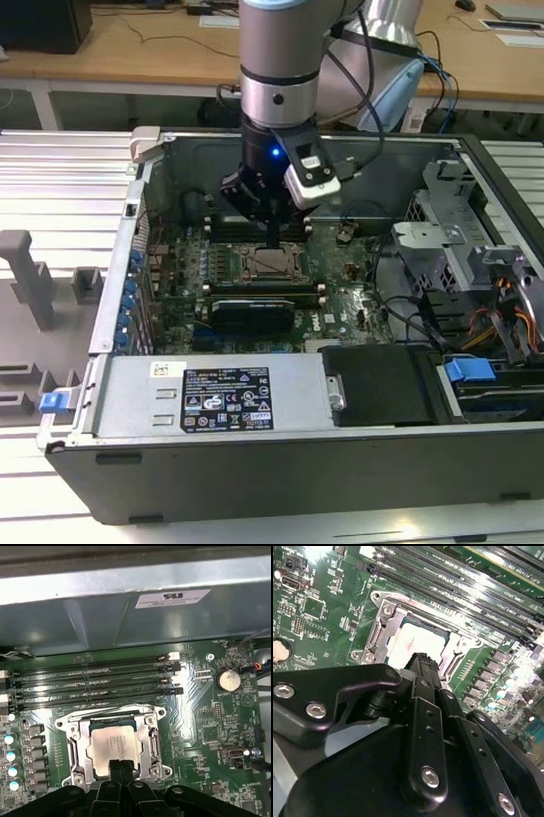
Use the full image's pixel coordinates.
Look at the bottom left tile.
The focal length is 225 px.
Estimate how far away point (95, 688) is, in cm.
20.6
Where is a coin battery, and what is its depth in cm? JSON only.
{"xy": [227, 680], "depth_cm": 20.5}
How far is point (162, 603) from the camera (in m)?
0.103
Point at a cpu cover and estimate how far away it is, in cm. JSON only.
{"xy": [74, 744], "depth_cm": 20.1}
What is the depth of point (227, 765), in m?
0.212
